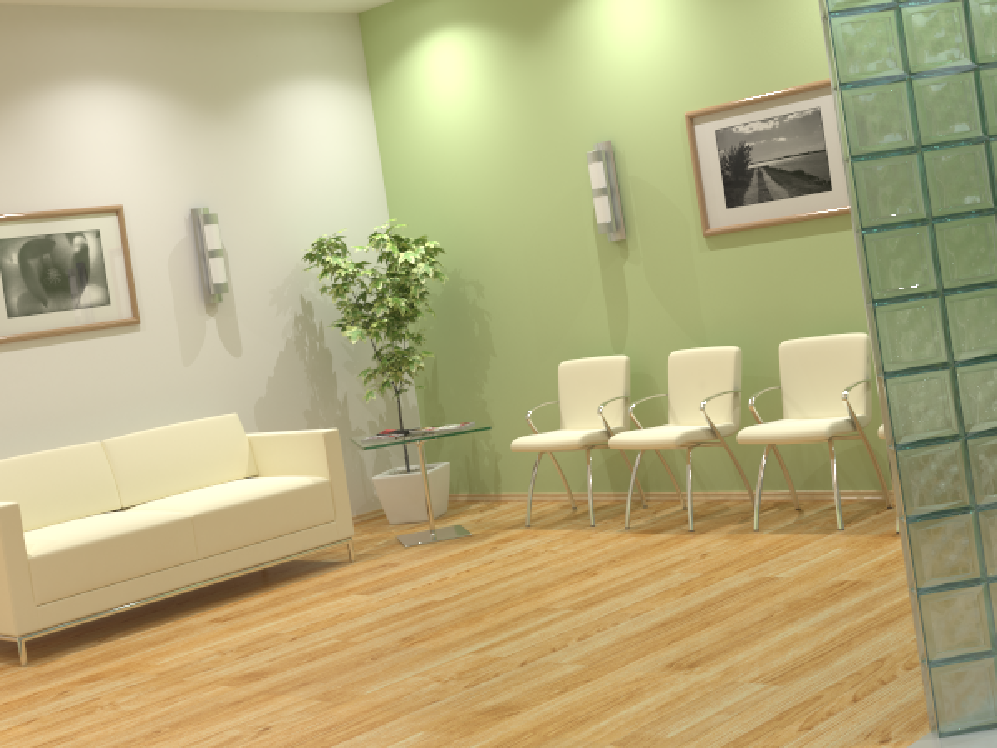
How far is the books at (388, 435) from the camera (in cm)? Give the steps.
Endpoints: (362, 437), (414, 438)
Actual size ~ 30.4 cm
Size in pixels = sqrt((414 - 362)**2 + (438 - 437)**2) = 52 px
Focal length ~ 1470 px
Depth = focal length * actual size / size in pixels = 1470 * 30.4 / 52 = 859.4 cm
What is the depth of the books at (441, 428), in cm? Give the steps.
Endpoints: (408, 433), (474, 425)
Actual size ~ 38.3 cm
Size in pixels = sqrt((474 - 408)**2 + (433 - 425)**2) = 66 px
Depth = focal length * actual size / size in pixels = 1470 * 38.3 / 66 = 853.0 cm
